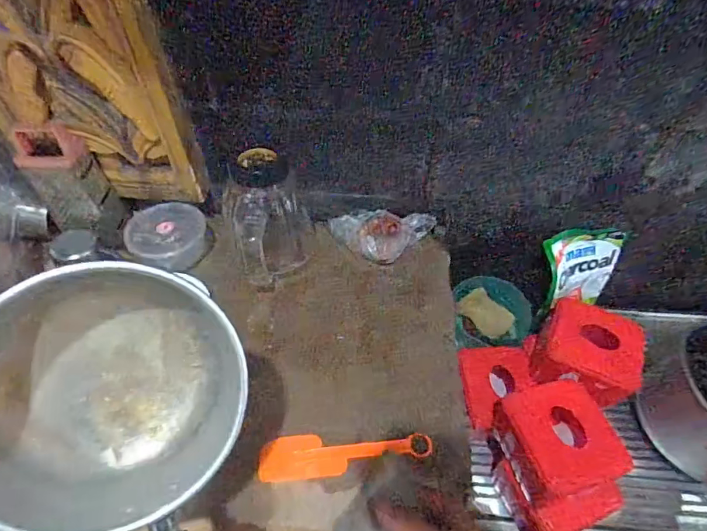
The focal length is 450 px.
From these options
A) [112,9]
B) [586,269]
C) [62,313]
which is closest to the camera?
[62,313]

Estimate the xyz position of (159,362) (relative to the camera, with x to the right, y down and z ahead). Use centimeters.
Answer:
(-17.1, 8.6, 39.8)

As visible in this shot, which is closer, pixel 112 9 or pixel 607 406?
pixel 112 9

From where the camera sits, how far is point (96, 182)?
656 millimetres

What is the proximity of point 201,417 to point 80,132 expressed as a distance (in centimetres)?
44.9

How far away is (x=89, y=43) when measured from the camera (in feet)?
1.73

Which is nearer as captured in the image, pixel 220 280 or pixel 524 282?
pixel 220 280

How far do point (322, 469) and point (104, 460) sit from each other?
8.76 inches

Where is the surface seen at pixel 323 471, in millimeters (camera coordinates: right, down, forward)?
(-33, 228, 499)

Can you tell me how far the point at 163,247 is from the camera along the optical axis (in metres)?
0.68

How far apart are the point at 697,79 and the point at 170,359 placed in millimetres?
671

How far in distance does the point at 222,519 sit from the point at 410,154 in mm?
554

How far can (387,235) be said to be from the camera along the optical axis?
700 millimetres

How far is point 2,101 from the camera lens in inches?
22.86

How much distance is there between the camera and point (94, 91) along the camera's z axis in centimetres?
57.8

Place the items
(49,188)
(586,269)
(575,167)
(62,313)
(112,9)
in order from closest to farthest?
(62,313) → (112,9) → (49,188) → (575,167) → (586,269)

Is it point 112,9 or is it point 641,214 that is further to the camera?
point 641,214

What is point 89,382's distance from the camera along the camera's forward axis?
1.239 ft

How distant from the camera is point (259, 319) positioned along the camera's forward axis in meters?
0.64

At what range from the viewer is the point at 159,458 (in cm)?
39.5

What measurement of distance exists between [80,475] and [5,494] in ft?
0.16

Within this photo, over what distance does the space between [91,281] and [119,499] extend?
18.5 cm

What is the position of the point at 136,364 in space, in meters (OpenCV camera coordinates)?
(-0.189, 0.086, 0.392)
